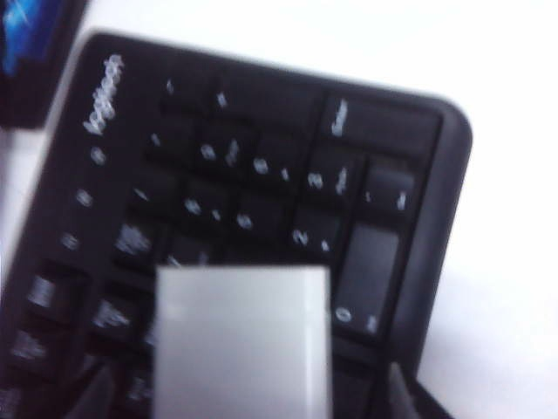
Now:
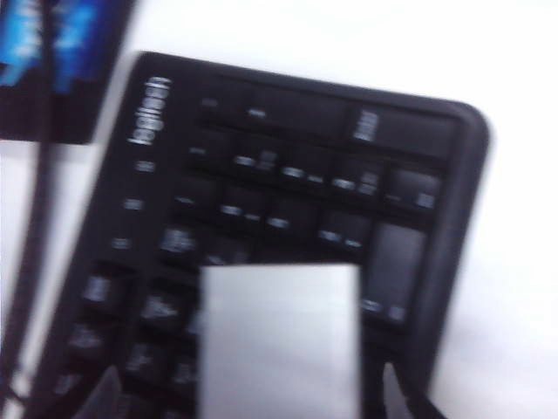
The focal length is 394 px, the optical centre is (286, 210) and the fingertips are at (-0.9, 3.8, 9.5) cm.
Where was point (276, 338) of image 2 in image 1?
[236, 348]
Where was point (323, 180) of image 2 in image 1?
[293, 176]
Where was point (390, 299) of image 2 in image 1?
[364, 309]
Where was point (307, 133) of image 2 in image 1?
[277, 124]
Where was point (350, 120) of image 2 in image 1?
[323, 112]
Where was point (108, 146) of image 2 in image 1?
[55, 134]
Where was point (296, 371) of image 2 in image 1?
[258, 387]
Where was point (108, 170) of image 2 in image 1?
[55, 161]
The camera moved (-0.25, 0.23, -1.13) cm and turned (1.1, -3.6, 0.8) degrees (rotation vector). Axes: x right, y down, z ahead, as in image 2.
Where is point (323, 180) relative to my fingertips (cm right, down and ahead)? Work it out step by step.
In image 1: (293, 176)
Lens distortion: small
Without the rotation = (293, 176) rotated by (-1.1, 3.6, -0.8) degrees = (317, 183)
Parallax in x = 317 − 323 = -6 px, too small to triangulate
Estimated depth ≈ 14.0 cm
Right of the camera = (x − centre x) × depth ÷ focal length = (323 − 286) × 14.0 ÷ 394 = 1.3 cm
Down from the camera = (y − centre y) × depth ÷ focal length = (180 − 210) × 14.0 ÷ 394 = -1.1 cm
Offset = (right, down, depth) − fingertips = (1.3, -1.1, 14.0) − (-0.9, 3.8, 9.5) = (2.2, -4.9, 4.5) cm
Would closing now pinch that exact spot? no
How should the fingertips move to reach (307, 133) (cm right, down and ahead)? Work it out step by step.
In image 1: (277, 124)
Lens distortion: small
Without the rotation = (277, 124) rotated by (-1.1, 3.6, -0.8) degrees = (301, 132)
Parallax in x = 301 − 307 = -6 px, too small to triangulate
Estimated depth ≈ 14.4 cm
Right of the camera = (x − centre x) × depth ÷ focal length = (307 − 286) × 14.4 ÷ 394 = 0.8 cm
Down from the camera = (y − centre y) × depth ÷ focal length = (133 − 210) × 14.4 ÷ 394 = -2.8 cm
Offset = (right, down, depth) − fingertips = (0.8, -2.8, 14.4) − (-0.9, 3.8, 9.5) = (1.7, -6.6, 4.9) cm
Would closing now pinch that exact spot? no
